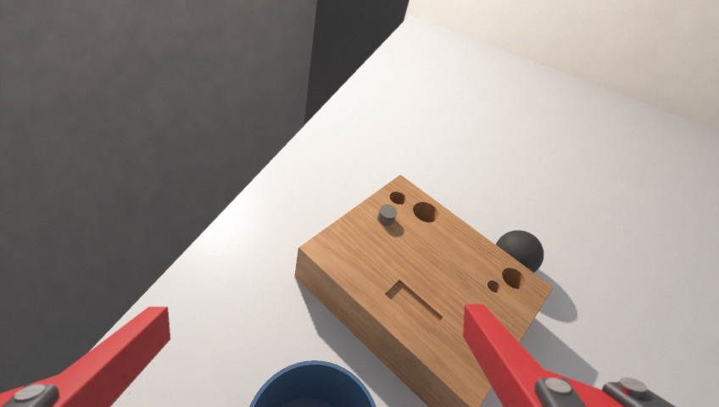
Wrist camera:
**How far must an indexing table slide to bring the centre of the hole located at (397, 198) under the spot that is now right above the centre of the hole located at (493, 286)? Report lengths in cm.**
14.4

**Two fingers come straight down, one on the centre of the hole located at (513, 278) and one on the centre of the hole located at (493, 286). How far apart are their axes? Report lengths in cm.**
2.9

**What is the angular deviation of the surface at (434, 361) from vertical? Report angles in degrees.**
90

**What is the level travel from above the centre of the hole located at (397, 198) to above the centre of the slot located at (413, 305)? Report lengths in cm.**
13.8

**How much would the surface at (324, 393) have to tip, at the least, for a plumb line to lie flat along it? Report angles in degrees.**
6

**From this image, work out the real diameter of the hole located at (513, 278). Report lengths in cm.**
2.6

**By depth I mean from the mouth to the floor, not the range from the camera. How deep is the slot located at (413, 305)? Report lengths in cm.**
0.5

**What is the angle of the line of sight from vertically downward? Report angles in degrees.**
43

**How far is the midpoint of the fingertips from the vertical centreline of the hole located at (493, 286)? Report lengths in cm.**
25.0

